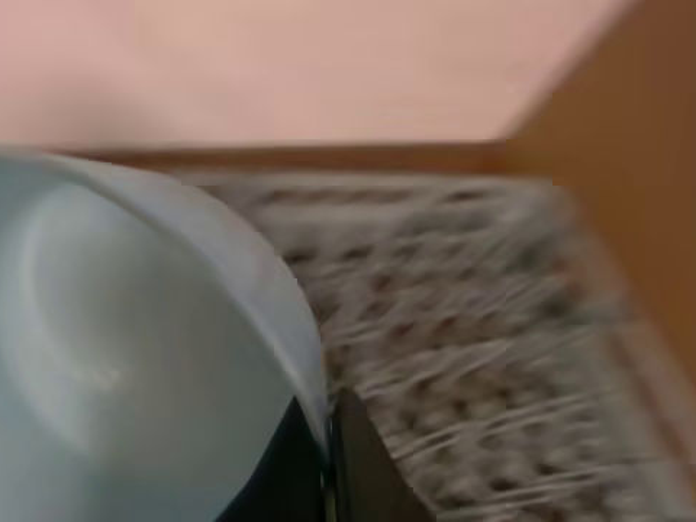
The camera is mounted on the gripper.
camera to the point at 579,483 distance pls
42.2 cm
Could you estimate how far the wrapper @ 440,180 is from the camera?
This photo doesn't show any wrapper.
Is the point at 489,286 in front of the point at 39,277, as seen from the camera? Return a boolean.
false
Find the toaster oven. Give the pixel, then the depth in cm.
I can't see the toaster oven here.
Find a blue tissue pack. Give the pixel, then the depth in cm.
I can't answer that: there isn't a blue tissue pack in the photo.
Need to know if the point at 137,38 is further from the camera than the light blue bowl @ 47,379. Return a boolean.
true
